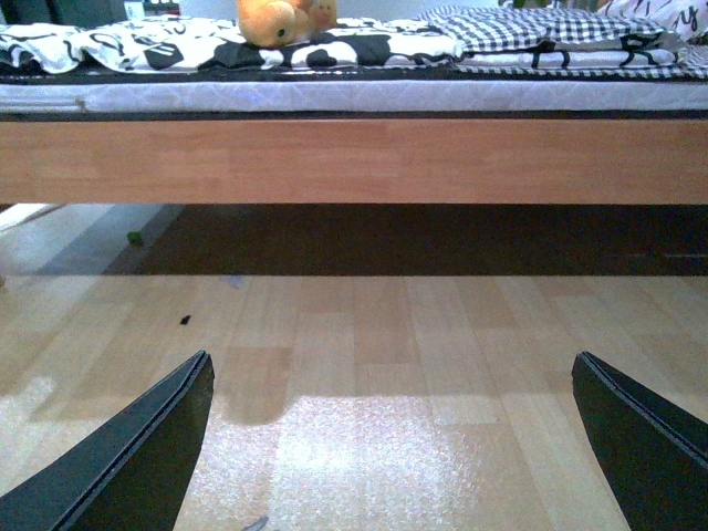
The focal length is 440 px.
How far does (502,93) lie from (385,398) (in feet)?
2.016

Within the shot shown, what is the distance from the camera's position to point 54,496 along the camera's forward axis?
6.1 cm

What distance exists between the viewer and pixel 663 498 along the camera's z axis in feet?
0.249

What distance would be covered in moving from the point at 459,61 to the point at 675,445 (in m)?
0.947

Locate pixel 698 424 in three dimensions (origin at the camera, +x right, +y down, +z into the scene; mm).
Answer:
(60, 27, 75)

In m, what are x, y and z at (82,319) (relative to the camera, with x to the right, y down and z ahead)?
(-0.615, 0.112, 0.988)

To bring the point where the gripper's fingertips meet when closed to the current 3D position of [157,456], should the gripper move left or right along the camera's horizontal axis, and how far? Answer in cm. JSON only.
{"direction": "left", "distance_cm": 4.3}

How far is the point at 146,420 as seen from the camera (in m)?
0.076

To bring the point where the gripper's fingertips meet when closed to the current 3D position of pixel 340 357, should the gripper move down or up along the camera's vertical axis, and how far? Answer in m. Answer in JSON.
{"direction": "down", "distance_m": 0.157}

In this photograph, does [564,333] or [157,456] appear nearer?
[157,456]

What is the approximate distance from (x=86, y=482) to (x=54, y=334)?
42.52 inches

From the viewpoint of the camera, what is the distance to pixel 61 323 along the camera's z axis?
3.209 feet

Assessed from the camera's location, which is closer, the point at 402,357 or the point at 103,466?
the point at 103,466

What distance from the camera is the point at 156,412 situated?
7.9cm

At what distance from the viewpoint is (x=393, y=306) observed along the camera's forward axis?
3.386 ft

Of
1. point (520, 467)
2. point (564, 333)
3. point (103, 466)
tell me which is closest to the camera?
point (103, 466)

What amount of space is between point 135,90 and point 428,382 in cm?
78.9

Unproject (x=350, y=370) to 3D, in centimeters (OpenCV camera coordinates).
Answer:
(-0.7, 19.8, 86.8)

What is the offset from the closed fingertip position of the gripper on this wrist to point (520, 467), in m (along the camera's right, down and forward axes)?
(0.248, 0.281, 0.570)

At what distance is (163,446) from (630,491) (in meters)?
0.088

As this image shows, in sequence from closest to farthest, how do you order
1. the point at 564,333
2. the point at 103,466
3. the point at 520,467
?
the point at 103,466, the point at 520,467, the point at 564,333

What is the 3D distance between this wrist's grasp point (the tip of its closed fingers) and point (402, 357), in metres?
0.815

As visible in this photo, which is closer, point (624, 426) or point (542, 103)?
point (624, 426)

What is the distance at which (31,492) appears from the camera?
2.43 inches

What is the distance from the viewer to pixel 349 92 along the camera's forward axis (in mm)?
828

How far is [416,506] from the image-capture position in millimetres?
620
